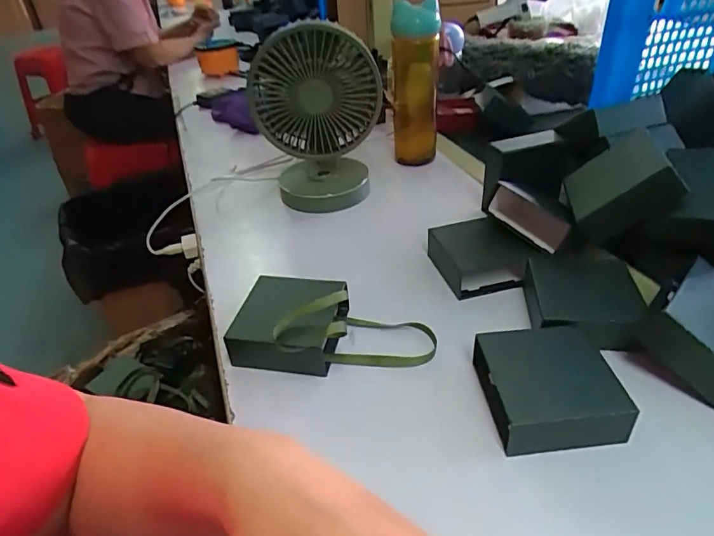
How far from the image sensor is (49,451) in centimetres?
26.3

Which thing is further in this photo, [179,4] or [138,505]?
[179,4]

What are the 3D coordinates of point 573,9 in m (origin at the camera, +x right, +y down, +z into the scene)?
(0.477, -0.570, 1.101)

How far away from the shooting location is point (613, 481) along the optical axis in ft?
1.15

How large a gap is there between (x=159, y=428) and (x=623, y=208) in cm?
43.6

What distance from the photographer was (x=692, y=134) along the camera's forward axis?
589 mm

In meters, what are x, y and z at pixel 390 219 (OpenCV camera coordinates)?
(0.046, -0.066, 0.682)

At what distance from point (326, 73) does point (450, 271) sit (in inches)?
13.08

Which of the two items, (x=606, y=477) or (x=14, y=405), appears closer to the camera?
(x=14, y=405)

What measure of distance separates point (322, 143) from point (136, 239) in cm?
58.1

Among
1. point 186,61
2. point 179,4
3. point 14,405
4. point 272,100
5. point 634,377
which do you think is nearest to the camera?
point 14,405

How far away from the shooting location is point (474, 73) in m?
1.01

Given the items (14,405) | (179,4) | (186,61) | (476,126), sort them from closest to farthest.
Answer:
(14,405)
(476,126)
(186,61)
(179,4)

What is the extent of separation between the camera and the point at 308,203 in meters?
0.65

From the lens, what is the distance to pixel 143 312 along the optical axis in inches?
46.02

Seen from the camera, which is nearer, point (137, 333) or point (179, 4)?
point (137, 333)

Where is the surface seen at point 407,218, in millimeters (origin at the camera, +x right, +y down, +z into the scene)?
(69, -68, 682)

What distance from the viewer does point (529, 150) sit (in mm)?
600

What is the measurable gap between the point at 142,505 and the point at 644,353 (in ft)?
1.31

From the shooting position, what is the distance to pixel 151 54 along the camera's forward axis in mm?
1256

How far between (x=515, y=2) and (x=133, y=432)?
1.20 metres

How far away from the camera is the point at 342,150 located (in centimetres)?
68.8

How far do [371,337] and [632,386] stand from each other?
0.22 metres
